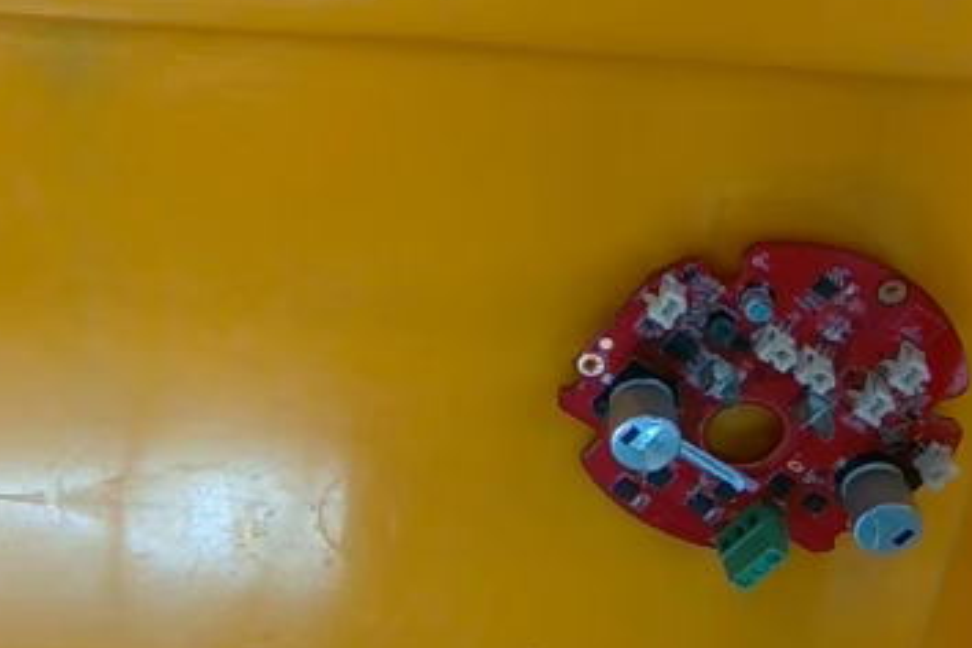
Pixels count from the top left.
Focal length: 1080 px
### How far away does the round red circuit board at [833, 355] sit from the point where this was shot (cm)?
Roughly 24cm.

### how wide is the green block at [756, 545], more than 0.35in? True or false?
True.

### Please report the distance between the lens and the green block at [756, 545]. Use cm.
Roughly 26cm.

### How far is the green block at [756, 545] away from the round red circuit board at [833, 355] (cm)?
Roughly 5cm.

